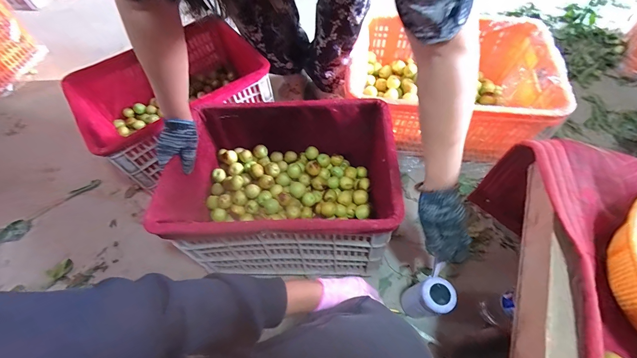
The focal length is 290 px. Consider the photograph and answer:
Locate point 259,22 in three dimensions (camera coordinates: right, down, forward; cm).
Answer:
(-15.9, -42.2, 76.7)

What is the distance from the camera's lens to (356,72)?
89.9 cm

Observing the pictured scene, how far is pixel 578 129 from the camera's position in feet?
3.128

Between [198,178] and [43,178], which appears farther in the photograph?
[43,178]

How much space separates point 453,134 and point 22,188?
4.638 ft

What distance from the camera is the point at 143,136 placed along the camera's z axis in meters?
0.698

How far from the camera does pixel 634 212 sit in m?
0.353

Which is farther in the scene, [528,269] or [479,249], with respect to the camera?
[479,249]

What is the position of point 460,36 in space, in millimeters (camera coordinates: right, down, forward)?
(198, -198, 397)

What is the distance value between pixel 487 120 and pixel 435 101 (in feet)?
1.134

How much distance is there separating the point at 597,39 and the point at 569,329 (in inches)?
55.43

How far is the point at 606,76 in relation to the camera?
1062mm

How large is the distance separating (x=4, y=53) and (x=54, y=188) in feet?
2.690

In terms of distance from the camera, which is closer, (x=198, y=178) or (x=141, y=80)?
(x=198, y=178)

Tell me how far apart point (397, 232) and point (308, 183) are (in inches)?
11.29

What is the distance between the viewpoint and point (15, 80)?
133.1cm

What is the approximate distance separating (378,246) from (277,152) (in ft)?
1.295

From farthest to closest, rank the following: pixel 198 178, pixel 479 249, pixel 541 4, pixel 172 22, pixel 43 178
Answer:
pixel 541 4
pixel 43 178
pixel 479 249
pixel 198 178
pixel 172 22

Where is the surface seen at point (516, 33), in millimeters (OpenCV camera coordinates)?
(596, -438, 856)

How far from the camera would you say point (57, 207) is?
92.2 centimetres

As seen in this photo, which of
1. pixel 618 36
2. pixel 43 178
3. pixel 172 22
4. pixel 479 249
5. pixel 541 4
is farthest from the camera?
pixel 541 4

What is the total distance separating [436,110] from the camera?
1.528ft

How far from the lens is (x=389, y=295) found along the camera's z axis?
2.414 ft
